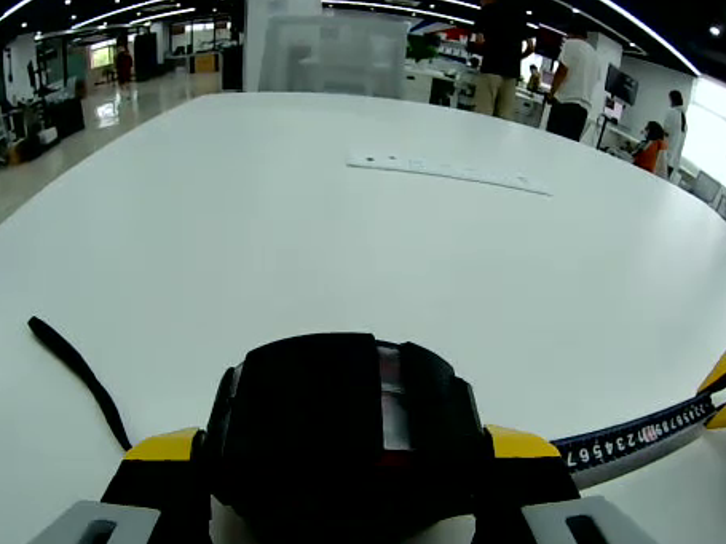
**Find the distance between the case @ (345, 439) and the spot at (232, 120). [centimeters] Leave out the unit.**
61.7

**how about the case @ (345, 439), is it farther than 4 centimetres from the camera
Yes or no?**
Yes.

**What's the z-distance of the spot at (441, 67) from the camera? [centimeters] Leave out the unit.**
365.6

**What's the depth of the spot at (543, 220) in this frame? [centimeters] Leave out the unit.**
34.6

